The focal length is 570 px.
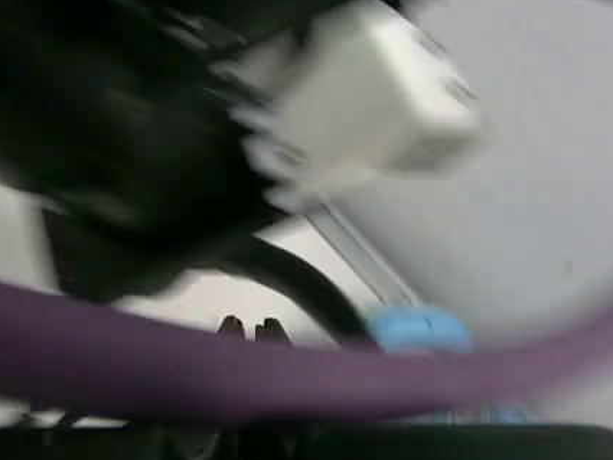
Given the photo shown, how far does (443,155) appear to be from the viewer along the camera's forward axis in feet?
0.613

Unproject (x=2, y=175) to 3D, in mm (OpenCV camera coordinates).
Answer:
(-72, -13, 128)

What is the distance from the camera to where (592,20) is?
0.441m

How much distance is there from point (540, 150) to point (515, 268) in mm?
132

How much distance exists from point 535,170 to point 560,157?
25 millimetres

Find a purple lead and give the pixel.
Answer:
(222, 375)

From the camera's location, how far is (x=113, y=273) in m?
0.181

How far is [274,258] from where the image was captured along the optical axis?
0.261 metres

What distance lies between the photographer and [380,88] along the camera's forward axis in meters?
0.166

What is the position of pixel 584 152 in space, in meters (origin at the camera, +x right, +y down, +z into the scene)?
(0.231, -0.065, 0.493)

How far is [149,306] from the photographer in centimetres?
48.6

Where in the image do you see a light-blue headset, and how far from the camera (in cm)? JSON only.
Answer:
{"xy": [416, 329], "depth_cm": 49.5}

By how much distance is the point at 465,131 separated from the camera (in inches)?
7.06

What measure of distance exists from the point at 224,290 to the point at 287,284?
0.893ft

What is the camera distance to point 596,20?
0.439 metres

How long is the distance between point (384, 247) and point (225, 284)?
8.51 inches

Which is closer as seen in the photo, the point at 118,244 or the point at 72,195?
the point at 72,195

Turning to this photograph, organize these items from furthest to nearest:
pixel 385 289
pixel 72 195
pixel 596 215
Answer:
pixel 385 289 → pixel 596 215 → pixel 72 195

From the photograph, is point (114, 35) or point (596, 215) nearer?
point (114, 35)
